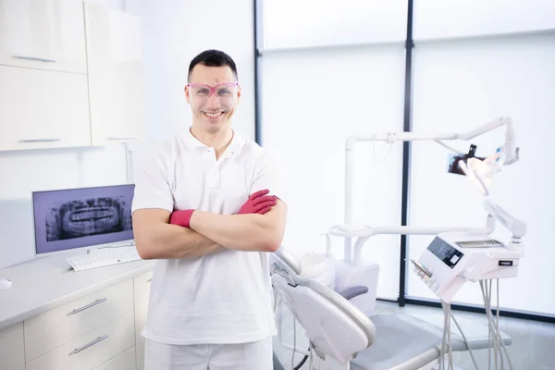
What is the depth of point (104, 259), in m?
2.340
